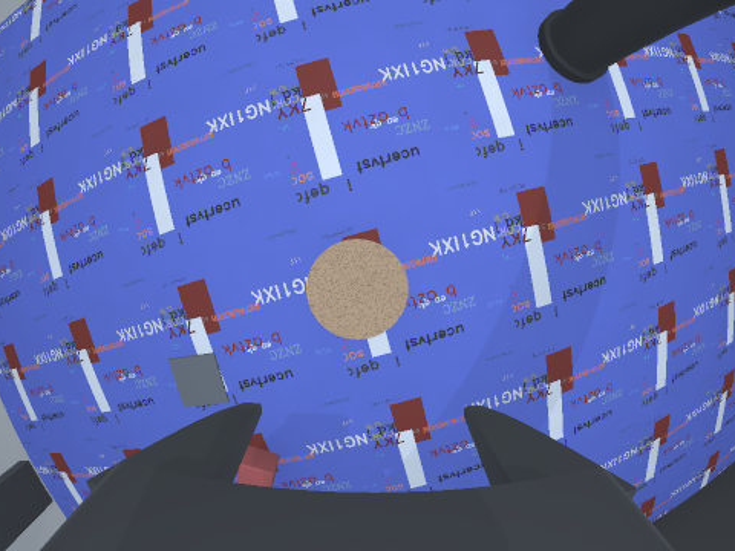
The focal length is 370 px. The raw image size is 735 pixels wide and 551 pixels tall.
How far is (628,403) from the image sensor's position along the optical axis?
0.382 metres

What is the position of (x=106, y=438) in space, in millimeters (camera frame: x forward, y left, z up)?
(371, 345, -217)

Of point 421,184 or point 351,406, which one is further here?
point 351,406

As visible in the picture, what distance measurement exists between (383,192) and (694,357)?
502mm

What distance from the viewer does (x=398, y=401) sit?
36.9cm

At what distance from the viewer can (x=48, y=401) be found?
0.363m

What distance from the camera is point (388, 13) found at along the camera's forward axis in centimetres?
31.4

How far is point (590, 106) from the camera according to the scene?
0.331 metres

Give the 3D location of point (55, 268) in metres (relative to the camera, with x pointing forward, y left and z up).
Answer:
(0.339, 0.381, 0.008)

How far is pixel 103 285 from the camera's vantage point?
1.128 feet

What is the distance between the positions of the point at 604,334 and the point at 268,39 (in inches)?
19.32

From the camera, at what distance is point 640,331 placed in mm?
369

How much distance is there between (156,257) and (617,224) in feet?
1.656

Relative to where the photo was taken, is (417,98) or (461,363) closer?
(417,98)

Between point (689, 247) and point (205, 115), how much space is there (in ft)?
1.976

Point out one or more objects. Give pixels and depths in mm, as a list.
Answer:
- coaster (357,288): 348 mm
- tile (199,380): 358 mm
- cube (258,467): 339 mm

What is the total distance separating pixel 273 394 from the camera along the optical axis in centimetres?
36.5
